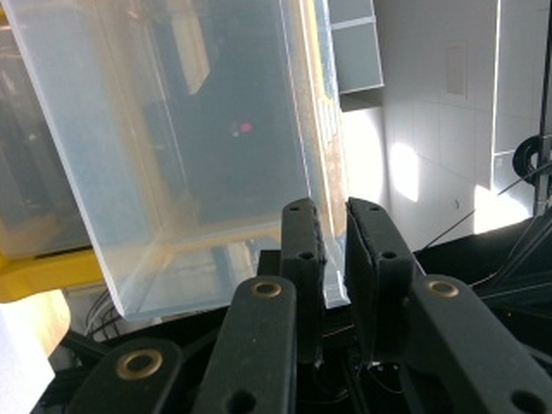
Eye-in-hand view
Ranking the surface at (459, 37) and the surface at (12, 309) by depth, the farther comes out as the surface at (459, 37).
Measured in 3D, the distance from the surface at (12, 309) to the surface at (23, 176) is 0.25 m.
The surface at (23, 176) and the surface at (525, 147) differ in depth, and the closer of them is the surface at (23, 176).
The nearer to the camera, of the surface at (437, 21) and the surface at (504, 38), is the surface at (504, 38).
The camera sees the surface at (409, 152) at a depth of 3.72 m.
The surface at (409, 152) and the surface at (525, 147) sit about 2.15 m from each other.
